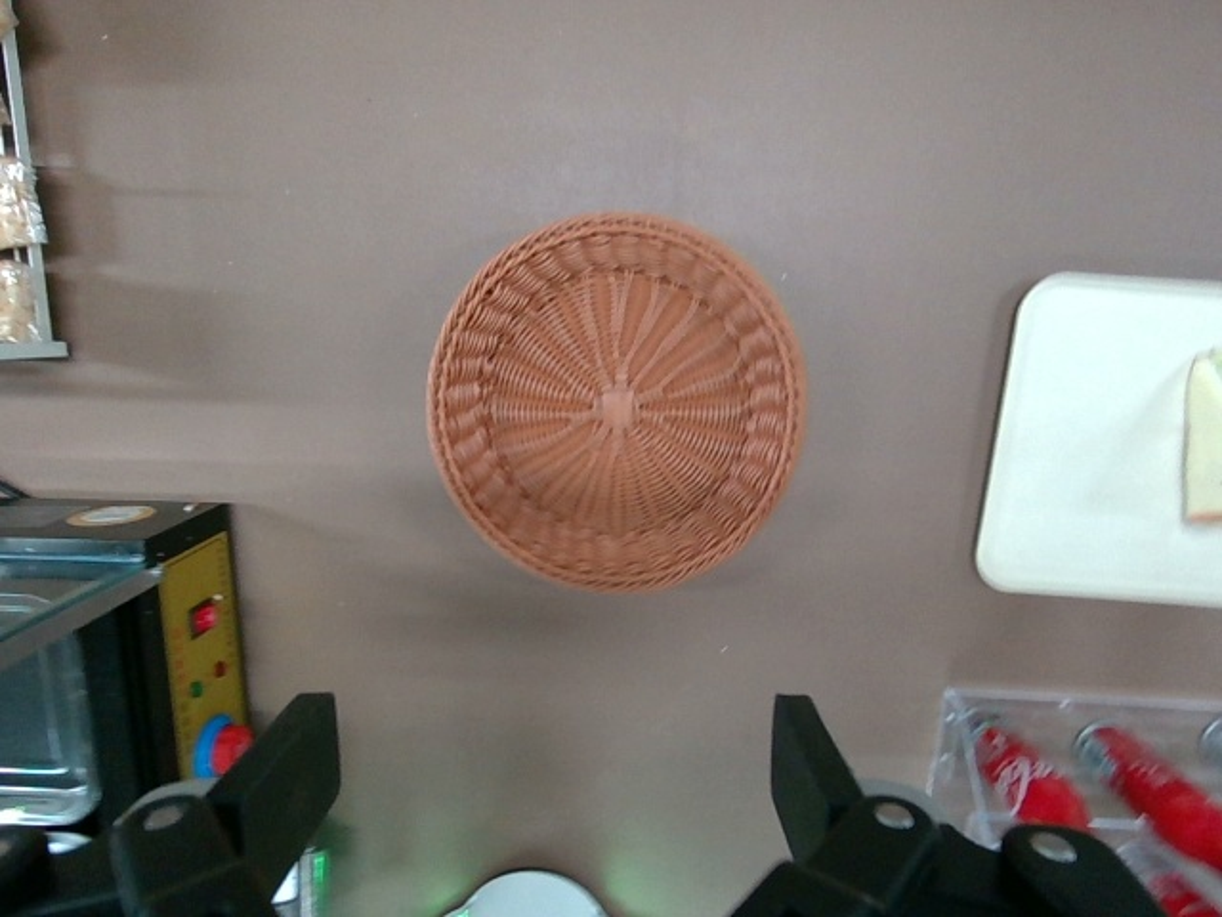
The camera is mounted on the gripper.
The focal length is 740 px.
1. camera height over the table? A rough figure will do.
0.62 meters
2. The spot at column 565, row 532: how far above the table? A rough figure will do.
0.03 meters
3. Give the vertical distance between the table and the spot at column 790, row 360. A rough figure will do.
0.06 meters
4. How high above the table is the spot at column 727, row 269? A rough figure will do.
0.05 meters
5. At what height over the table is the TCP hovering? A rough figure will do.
0.48 meters
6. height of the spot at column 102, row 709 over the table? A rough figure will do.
0.13 meters
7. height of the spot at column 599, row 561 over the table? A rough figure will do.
0.04 meters
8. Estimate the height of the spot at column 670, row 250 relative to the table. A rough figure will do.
0.04 meters
